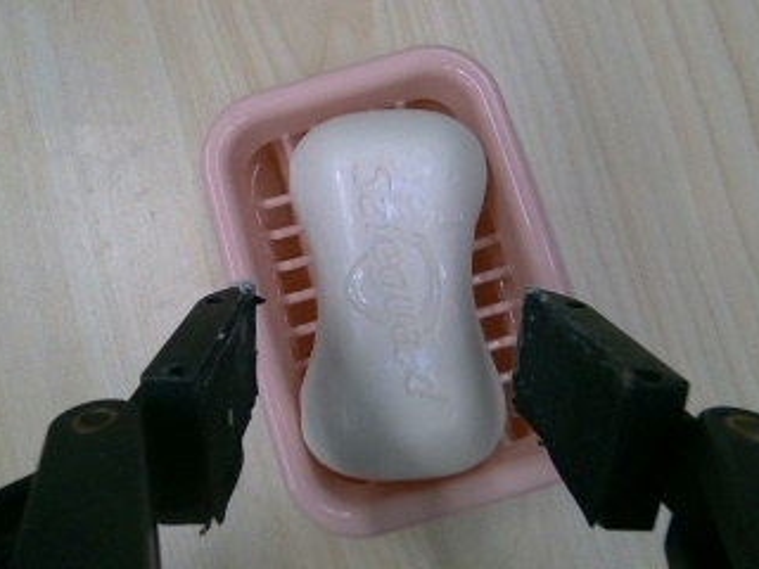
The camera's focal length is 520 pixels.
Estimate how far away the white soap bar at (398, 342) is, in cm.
12.8
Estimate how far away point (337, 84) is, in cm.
14.0
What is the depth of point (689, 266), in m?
0.164
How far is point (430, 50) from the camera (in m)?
0.140
